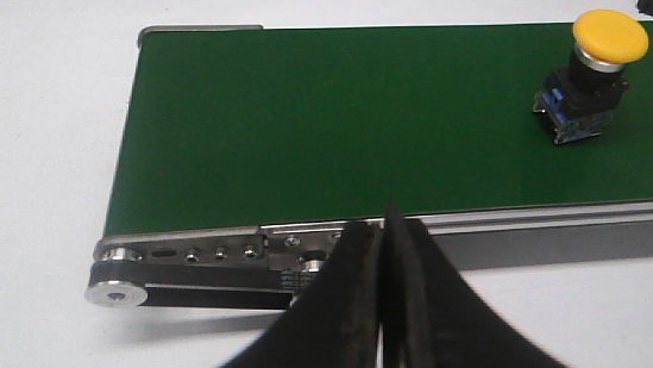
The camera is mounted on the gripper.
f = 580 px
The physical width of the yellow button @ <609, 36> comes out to 4cm.
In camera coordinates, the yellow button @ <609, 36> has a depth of 30cm.
